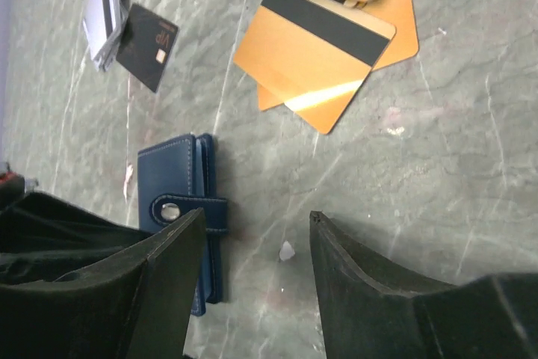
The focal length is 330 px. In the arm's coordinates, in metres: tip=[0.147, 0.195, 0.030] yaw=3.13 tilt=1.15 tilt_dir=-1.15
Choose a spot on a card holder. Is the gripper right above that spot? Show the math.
Card holder: at (175, 164)
Where the gripper would land: (286, 218)
Offset right in the picture: about -0.067 m
Offset up in the picture: about 0.032 m
Picture right, in the arm's axes = (cos(yaw), sin(yaw)) = (cos(3.13), sin(3.13)) = (-1.000, 0.012)
Picture up, in the arm's axes = (-sin(yaw), cos(yaw)) = (-0.012, -1.000)
Move = offset right * picture right + offset up * picture up = -0.067 * (-1.000, 0.012) + 0.032 * (-0.012, -1.000) = (0.067, -0.033) m
Target = tip + move = (0.147, 0.195) + (0.067, -0.033) = (0.214, 0.162) m
Distance to move = sqrt(0.067^2 + (-0.033)^2) = 0.075 m
Lined up (within 0.02 m)? 0.075 >= 0.02, so no
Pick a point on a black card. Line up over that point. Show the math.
Black card: at (149, 35)
Where the gripper would land: (286, 218)
Offset right in the picture: about -0.139 m
Offset up in the picture: about 0.148 m
Picture right, in the arm's axes = (cos(yaw), sin(yaw)) = (cos(3.13), sin(3.13)) = (-1.000, 0.012)
Picture up, in the arm's axes = (-sin(yaw), cos(yaw)) = (-0.012, -1.000)
Move = offset right * picture right + offset up * picture up = -0.139 * (-1.000, 0.012) + 0.148 * (-0.012, -1.000) = (0.137, -0.150) m
Target = tip + move = (0.147, 0.195) + (0.137, -0.150) = (0.284, 0.045) m
Distance to move = sqrt(0.137^2 + (-0.150)^2) = 0.203 m
Lined up to begin with (within 0.02 m)? 0.203 >= 0.02, so no
